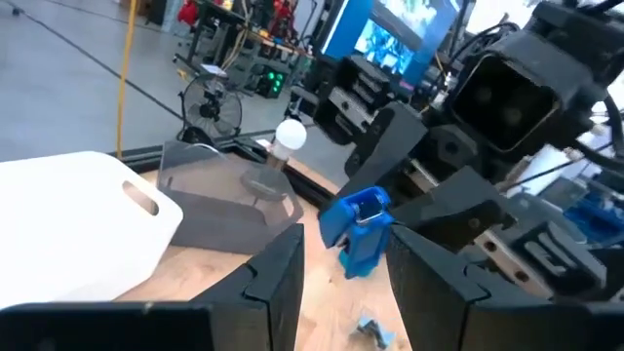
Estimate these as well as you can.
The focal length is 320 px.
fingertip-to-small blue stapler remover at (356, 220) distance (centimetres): 1
